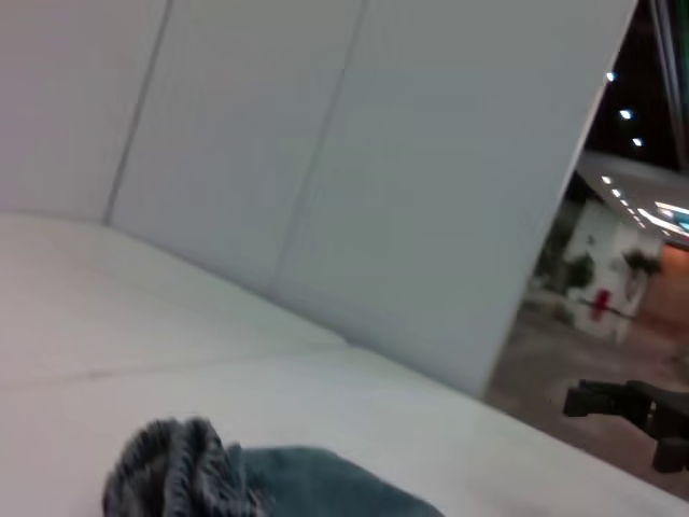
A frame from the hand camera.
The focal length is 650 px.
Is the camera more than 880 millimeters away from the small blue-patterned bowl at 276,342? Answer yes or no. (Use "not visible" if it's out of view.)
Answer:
not visible
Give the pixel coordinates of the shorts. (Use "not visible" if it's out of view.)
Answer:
292,486
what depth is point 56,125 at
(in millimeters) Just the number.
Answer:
1051
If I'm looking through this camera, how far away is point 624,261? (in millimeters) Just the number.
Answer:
4419
